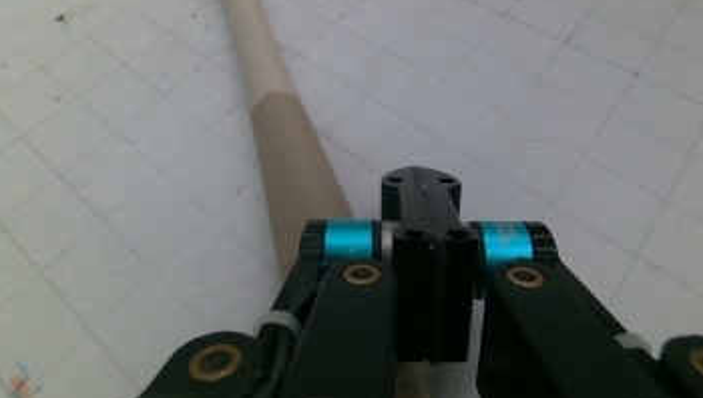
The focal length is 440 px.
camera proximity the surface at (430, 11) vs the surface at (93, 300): The surface at (93, 300)
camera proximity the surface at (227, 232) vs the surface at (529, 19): The surface at (227, 232)
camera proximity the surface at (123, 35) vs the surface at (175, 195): The surface at (175, 195)
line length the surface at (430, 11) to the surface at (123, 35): 114 millimeters
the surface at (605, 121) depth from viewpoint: 126 millimeters
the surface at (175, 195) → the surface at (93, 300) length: 34 millimeters
